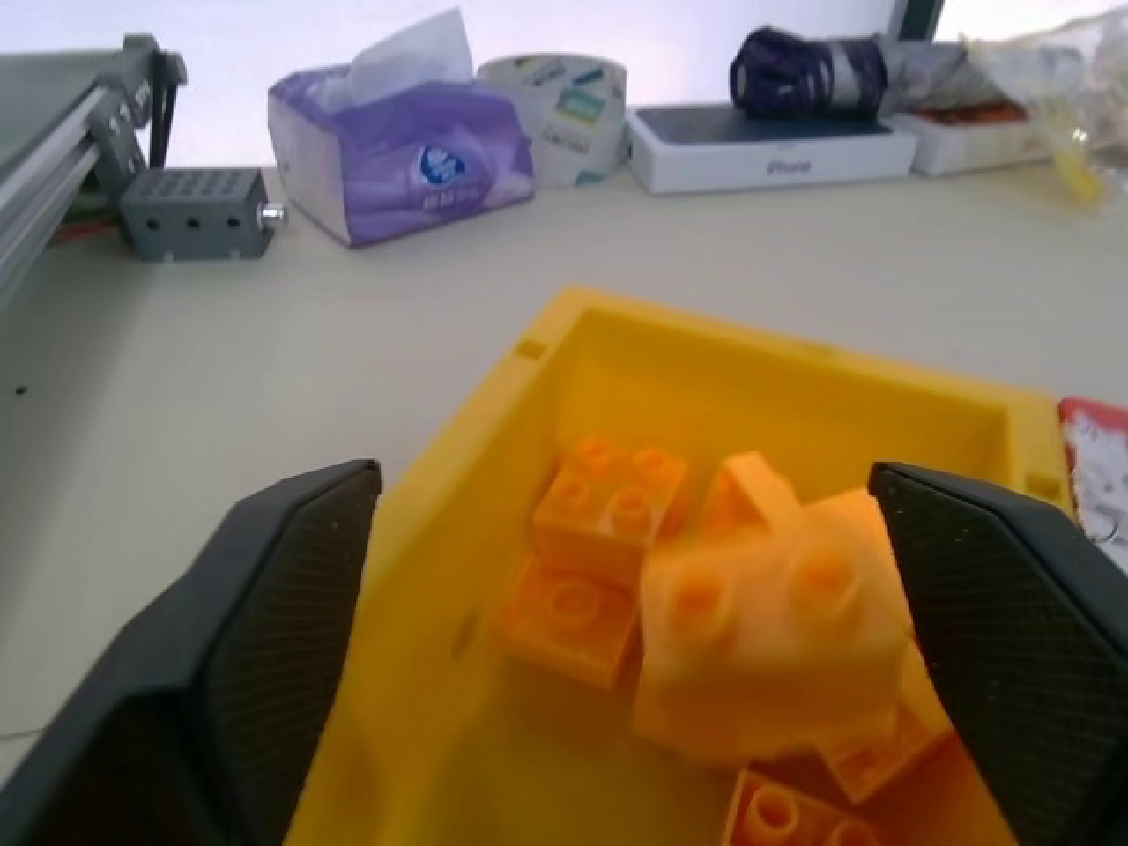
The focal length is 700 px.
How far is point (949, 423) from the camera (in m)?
0.155
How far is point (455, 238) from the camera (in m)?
0.390
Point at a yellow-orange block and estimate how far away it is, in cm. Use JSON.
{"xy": [570, 624], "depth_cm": 17.2}
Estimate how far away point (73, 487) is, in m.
0.236
